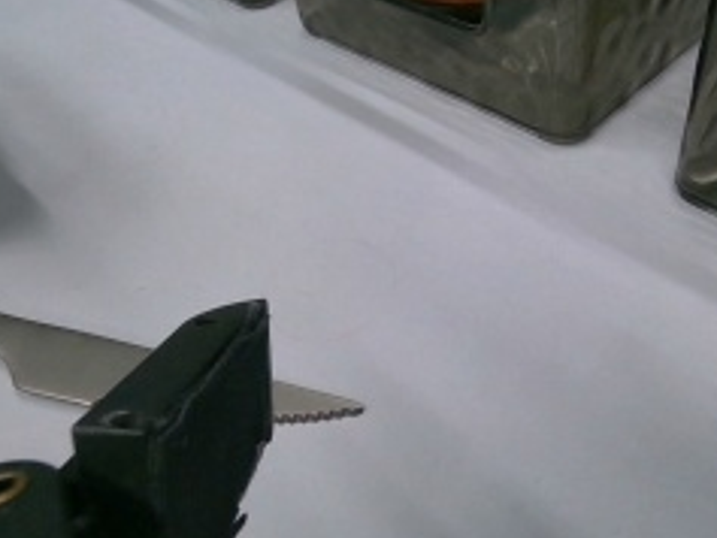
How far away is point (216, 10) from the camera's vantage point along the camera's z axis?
13.01 inches

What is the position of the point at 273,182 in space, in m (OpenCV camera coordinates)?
(-0.028, -0.030, 0.233)

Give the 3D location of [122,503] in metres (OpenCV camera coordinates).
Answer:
(-0.023, 0.023, 0.066)

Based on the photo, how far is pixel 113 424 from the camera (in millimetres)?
66

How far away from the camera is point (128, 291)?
21.1 centimetres

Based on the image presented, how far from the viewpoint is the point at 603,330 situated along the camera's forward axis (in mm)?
166

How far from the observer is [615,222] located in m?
0.19

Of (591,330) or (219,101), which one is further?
(219,101)

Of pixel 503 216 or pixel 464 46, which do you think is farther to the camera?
pixel 464 46

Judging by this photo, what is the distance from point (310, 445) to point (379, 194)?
0.296ft

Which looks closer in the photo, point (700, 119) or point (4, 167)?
point (700, 119)

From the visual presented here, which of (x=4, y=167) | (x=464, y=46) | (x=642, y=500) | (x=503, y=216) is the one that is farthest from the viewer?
(x=4, y=167)

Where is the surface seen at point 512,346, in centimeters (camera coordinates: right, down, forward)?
(4.1, 2.0, 16.9)

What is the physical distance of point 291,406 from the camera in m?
0.17

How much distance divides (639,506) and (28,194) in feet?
0.76

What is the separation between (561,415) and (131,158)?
0.19m

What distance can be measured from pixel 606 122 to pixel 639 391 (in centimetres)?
10.8

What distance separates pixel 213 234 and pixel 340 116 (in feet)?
0.23

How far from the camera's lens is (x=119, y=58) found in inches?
12.37

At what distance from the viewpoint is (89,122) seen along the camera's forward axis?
28.2 centimetres

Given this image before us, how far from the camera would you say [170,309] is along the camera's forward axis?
7.96 inches

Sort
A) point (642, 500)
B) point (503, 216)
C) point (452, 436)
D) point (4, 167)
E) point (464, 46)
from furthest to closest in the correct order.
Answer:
point (4, 167) > point (464, 46) > point (503, 216) > point (452, 436) > point (642, 500)

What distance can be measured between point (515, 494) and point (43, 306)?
0.504ft
